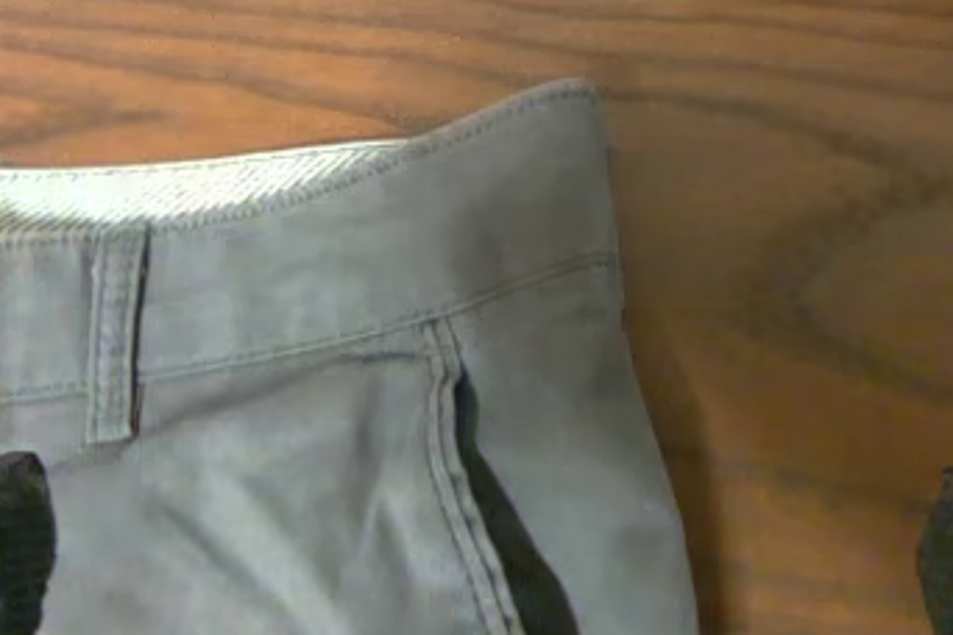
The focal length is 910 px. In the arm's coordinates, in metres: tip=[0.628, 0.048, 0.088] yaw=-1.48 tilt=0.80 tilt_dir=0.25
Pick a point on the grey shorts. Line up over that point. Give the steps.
Grey shorts: at (288, 338)
Spot straight below the gripper: (559, 539)
Gap right in the picture ≈ -0.059 m
Gap up in the picture ≈ 0.042 m
Picture right, in the arm's axes = (cos(yaw), sin(yaw)) = (cos(-1.48), sin(-1.48)) = (0.091, -0.996)
Picture up, in the arm's axes = (-sin(yaw), cos(yaw)) = (0.996, 0.091)
Move = gap right * picture right + gap up * picture up = -0.059 * (0.091, -0.996) + 0.042 * (0.996, 0.091) = (0.036, 0.063) m
Target = tip + move = (0.628, 0.048) + (0.036, 0.063) = (0.664, 0.111) m
Length of the move = sqrt(0.036^2 + 0.063^2) = 0.073 m
Lined up to begin with (within 0.02 m)? 0.073 >= 0.02, so no
